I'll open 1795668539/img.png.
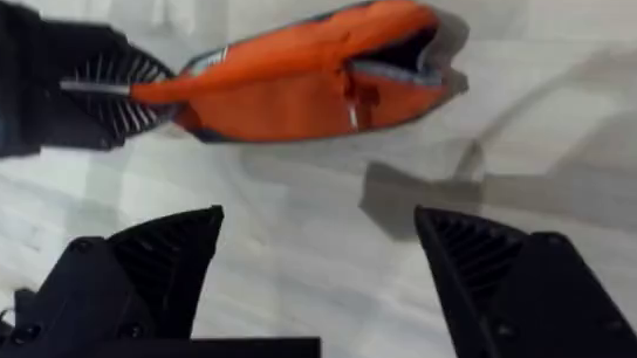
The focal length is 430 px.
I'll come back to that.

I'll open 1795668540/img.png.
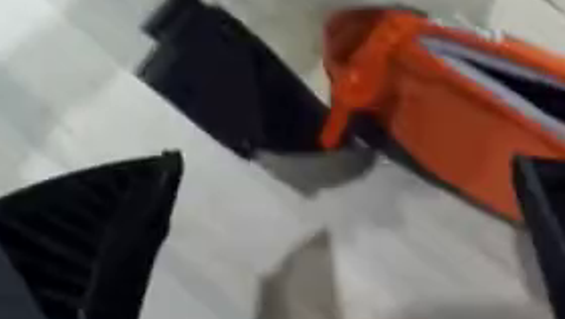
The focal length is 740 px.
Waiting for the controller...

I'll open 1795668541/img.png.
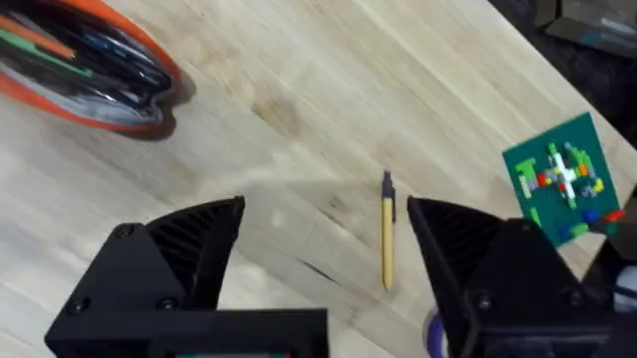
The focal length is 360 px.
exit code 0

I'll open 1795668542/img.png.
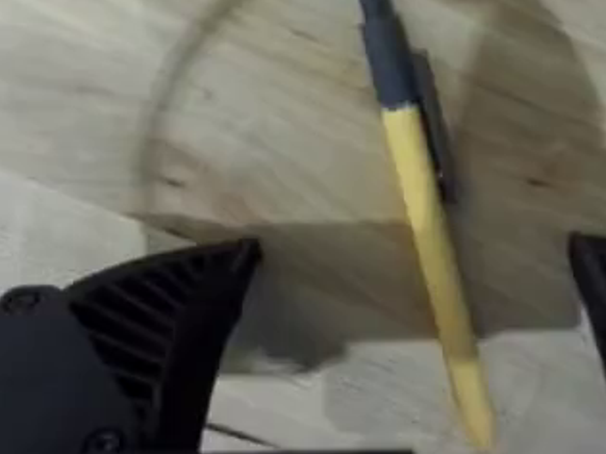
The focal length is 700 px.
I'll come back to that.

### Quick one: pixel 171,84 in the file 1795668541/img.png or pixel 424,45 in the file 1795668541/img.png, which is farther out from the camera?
pixel 424,45 in the file 1795668541/img.png

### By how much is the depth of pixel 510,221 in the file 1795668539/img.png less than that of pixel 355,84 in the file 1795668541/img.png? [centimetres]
15.1 centimeters

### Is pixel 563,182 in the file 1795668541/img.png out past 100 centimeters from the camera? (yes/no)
no

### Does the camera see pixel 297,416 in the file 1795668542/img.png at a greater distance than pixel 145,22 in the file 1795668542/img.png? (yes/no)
yes

